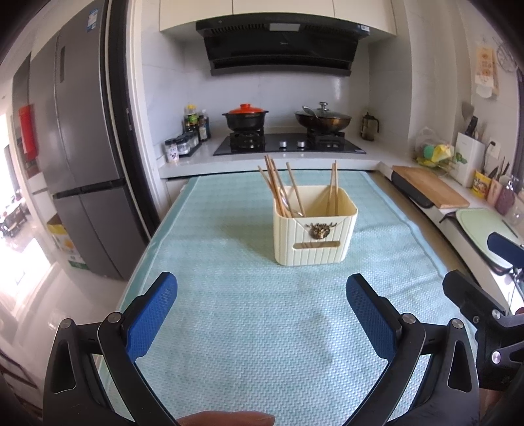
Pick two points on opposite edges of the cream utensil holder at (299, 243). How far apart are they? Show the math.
Real span ≈ 17.8 cm
Edge pixels: (314, 185), (316, 264)
Span in the image = √((316 - 314)² + (264 - 185)²) = 79 px
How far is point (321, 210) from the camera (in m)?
0.472
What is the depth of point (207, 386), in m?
0.217
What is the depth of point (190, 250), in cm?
47.5
